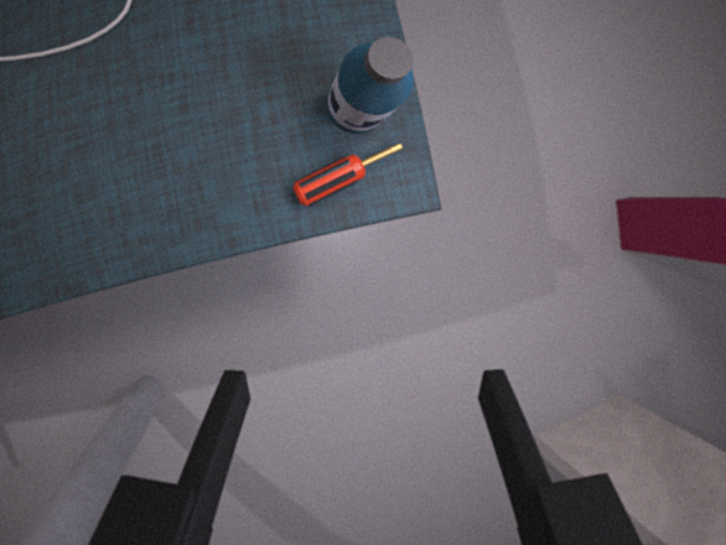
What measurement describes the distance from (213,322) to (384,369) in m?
0.469

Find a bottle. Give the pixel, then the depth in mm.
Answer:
(371, 84), 260 mm

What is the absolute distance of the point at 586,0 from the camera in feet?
3.529

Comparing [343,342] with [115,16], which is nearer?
[115,16]

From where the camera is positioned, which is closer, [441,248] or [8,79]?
[8,79]

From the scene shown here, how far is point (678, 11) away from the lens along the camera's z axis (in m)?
1.169

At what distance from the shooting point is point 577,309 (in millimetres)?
1205

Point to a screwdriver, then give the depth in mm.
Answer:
(336,176), 344 mm

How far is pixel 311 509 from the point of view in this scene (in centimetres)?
111.7

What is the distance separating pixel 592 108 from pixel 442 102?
54.8cm

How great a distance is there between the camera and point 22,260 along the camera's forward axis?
315 millimetres

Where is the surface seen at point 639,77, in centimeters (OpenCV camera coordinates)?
(101.2, -71.7, 115.5)

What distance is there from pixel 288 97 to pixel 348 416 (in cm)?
93.4

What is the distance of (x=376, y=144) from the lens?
371 mm

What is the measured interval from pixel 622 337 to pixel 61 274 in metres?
1.564

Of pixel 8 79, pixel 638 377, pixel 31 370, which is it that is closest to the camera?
pixel 8 79

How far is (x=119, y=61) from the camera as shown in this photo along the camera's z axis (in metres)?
0.310

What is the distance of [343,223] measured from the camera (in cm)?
37.5

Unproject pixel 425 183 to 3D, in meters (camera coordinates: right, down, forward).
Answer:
(0.060, -0.085, 0.385)
